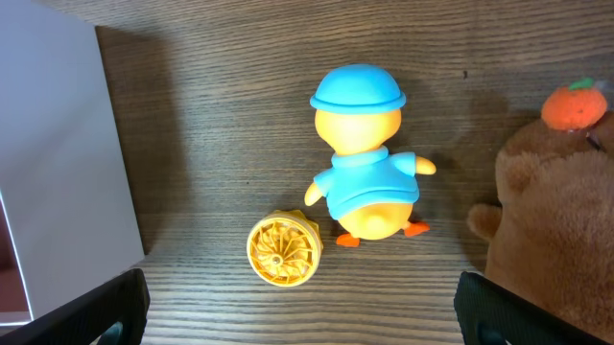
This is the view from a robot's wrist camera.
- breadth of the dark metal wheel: not in the image
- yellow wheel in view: 1
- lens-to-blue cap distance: 16.4 cm
